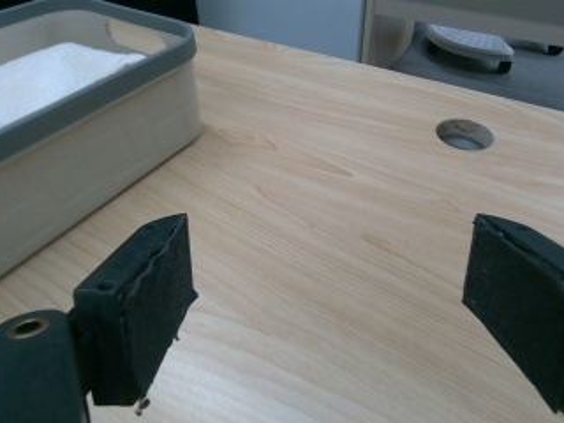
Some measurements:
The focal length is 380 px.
is the point at x=224, y=385 more distant from the lens than the basket located at x=55, y=113
Yes or no? no
What's the camera depth reading for the point at x=127, y=337 (cm)? Number only. 6.5
depth from camera for the point at x=120, y=57
Measure in cm. Number only. 30.5
So how far is the basket located at x=55, y=113 from the point at x=120, y=57 (cm)? Number only. 10.5
Between the point at x=224, y=385 and the point at x=379, y=348, what's the distance (cm)? Number only. 8.2
Which is farther from the spot the photo was taken from, the point at x=295, y=127 or the point at x=379, y=348? point at x=295, y=127
i need the depth for the point at x=104, y=390
Measure in cm. Number only. 6.8
